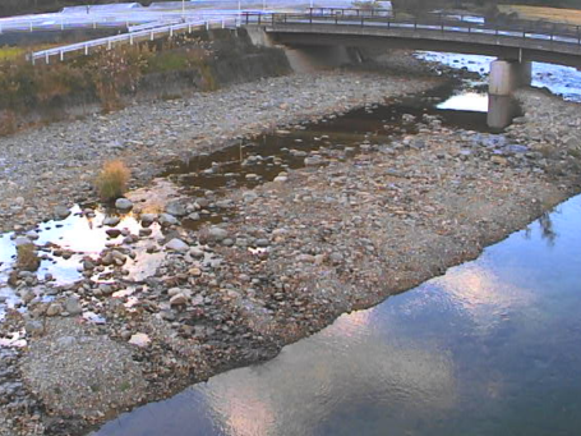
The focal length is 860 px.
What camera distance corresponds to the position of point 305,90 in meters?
46.1

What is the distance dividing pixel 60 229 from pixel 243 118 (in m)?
16.2

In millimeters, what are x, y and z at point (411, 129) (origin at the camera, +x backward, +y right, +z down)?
(-36755, 5208, -3759)

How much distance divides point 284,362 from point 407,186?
38.8 ft

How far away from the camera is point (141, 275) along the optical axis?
62.2ft

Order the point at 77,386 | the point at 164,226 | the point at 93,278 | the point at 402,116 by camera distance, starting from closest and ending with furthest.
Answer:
the point at 77,386 < the point at 93,278 < the point at 164,226 < the point at 402,116

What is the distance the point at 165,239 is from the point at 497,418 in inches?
428

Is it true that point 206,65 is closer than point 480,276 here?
No

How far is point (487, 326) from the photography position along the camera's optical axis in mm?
16623

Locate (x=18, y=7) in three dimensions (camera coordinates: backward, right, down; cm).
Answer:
(-7468, -2241, -1738)

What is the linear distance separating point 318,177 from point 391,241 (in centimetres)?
692

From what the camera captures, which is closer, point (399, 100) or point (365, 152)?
point (365, 152)

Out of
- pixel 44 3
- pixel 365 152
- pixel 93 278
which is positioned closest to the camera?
pixel 93 278

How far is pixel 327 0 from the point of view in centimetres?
7040

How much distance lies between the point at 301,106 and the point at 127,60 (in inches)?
328

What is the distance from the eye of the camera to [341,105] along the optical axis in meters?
42.8

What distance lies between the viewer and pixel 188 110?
38.7m

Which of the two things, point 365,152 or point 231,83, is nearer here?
point 365,152

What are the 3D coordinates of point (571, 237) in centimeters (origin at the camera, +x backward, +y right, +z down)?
(-2249, 751, 50)

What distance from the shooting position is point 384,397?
46.2ft

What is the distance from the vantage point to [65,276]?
19.0 m

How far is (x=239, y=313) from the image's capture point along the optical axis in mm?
16786

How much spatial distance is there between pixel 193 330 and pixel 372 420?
428cm
